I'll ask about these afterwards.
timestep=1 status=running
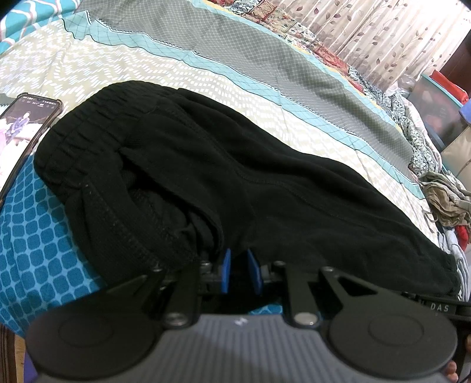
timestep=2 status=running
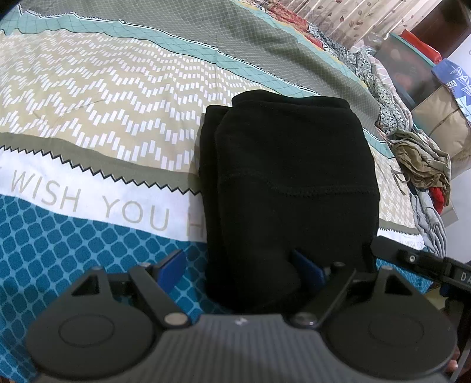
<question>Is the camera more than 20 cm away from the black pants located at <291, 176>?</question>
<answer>no</answer>
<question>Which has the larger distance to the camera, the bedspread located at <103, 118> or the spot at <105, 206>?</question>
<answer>bedspread located at <103, 118></answer>
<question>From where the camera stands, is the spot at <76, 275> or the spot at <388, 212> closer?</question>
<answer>spot at <76, 275></answer>
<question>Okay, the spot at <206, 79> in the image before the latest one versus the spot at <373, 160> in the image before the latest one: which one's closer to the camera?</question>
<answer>spot at <206, 79> in the image before the latest one</answer>
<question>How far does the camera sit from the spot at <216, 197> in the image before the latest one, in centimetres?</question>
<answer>15.9</answer>
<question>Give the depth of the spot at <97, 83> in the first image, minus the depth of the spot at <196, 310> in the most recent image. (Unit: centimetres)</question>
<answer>7.3</answer>
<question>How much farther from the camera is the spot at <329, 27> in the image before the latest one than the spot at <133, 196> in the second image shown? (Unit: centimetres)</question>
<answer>75.2</answer>
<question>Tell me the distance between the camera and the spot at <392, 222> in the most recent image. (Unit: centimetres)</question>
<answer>36.3</answer>
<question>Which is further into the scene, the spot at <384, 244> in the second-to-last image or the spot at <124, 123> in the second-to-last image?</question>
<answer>spot at <384, 244> in the second-to-last image</answer>
